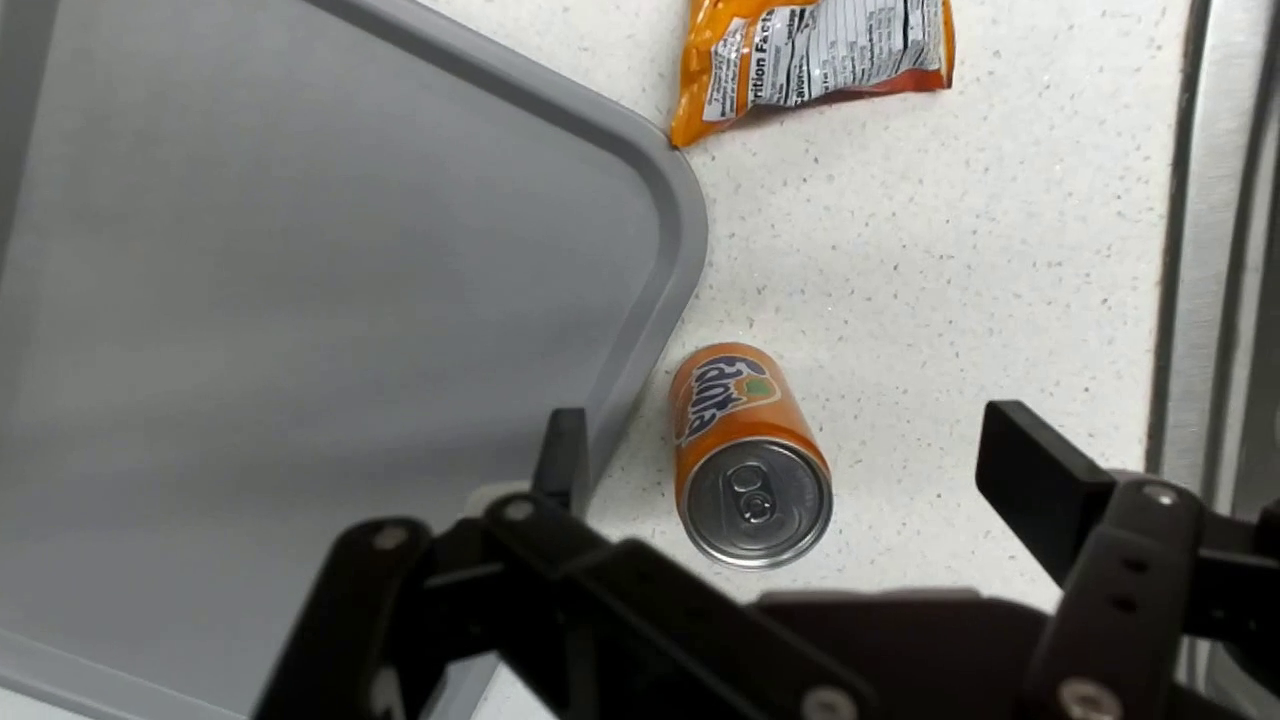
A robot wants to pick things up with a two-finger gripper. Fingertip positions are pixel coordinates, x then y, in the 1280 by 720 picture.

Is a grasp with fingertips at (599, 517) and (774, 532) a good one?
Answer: No

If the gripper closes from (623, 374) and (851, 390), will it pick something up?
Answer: No

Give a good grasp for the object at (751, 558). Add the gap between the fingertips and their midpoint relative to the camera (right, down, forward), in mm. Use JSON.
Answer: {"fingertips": [[649, 487], [843, 438]], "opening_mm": 77, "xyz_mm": [38, 43, 283]}

